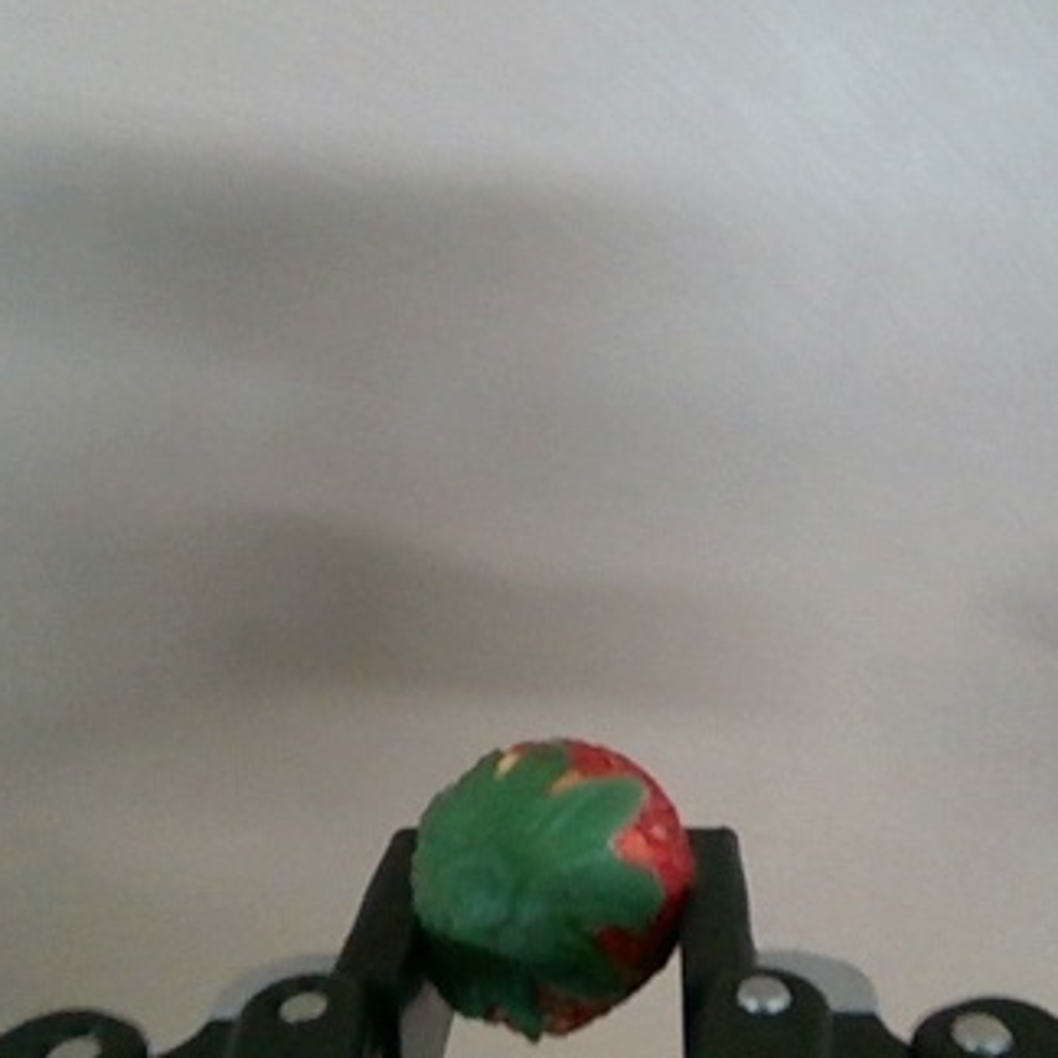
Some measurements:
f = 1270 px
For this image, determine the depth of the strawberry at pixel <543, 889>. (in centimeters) 13.4 centimeters.
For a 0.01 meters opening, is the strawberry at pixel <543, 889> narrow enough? no
